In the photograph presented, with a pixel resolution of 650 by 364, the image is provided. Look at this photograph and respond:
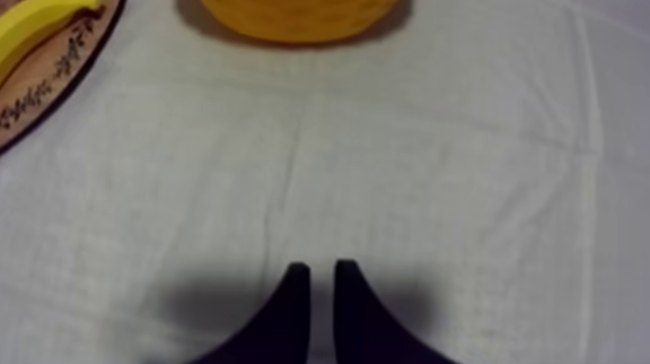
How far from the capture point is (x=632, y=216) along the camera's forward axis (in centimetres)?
28.6

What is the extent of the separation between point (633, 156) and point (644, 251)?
3.25 inches

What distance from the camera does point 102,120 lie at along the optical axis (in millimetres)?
274

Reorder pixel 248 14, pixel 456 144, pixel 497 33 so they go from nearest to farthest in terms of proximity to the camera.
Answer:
pixel 248 14
pixel 456 144
pixel 497 33

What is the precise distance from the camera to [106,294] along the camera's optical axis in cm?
23.7

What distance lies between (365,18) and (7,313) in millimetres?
312

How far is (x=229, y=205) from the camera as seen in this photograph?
0.263 meters

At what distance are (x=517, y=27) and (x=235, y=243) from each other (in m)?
0.286

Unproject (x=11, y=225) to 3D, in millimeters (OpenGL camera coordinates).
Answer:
(-214, -30, -243)

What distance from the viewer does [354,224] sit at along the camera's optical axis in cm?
26.7

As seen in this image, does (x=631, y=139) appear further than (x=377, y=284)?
Yes

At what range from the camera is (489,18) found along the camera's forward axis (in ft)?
1.093

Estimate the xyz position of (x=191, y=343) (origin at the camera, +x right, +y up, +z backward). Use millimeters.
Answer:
(-78, -93, -233)

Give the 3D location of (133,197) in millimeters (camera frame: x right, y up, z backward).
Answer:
(-121, -10, -259)

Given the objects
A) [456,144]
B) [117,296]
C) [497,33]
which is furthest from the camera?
[497,33]

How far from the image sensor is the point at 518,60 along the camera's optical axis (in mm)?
322

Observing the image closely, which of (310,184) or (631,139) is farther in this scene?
(631,139)

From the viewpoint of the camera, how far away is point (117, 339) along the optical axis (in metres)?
0.229

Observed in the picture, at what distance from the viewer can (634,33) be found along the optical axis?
0.356 meters

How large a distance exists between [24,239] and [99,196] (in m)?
0.065

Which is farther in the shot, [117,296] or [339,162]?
[339,162]

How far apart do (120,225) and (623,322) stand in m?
0.356

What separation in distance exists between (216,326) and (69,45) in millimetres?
229
